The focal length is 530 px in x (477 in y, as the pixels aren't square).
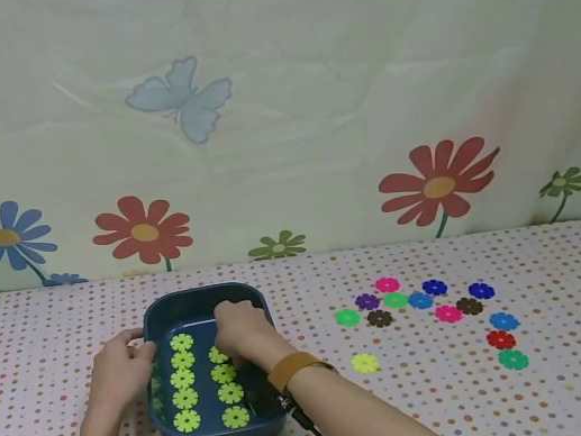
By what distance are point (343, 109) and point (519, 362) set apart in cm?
40.2

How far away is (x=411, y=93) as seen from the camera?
70.7 centimetres

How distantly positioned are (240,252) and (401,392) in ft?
1.111

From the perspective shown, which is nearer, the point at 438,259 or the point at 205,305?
the point at 205,305

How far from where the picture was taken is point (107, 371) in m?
0.557

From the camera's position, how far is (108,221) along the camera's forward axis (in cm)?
76.4

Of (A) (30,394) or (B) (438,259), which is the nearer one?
(A) (30,394)

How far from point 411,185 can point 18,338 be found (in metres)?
0.638

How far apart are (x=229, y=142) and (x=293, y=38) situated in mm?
157

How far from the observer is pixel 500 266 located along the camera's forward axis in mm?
832

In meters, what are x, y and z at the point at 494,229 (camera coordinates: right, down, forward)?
(0.312, 0.025, 0.911)

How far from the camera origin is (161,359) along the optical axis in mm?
698

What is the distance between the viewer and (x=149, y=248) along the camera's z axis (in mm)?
822

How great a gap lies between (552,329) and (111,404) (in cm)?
55.7

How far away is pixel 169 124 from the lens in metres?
0.662

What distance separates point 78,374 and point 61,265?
0.220m

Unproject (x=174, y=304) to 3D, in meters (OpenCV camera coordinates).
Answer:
(-0.164, 0.137, 0.736)

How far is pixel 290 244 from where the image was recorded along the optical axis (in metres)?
0.860

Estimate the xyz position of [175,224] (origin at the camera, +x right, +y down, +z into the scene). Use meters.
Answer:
(-0.174, 0.012, 0.790)

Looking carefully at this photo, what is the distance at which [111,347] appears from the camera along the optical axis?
0.588 metres
